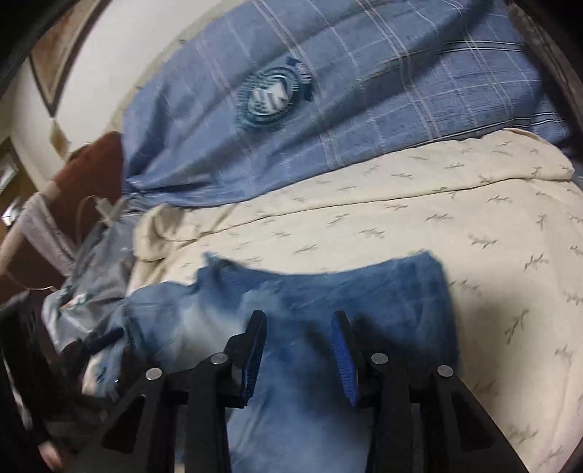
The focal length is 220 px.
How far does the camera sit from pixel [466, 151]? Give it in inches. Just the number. 7.7
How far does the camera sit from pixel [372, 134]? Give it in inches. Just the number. 10.6
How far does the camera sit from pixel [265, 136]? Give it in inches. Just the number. 13.5
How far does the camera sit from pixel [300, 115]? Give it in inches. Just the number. 12.0
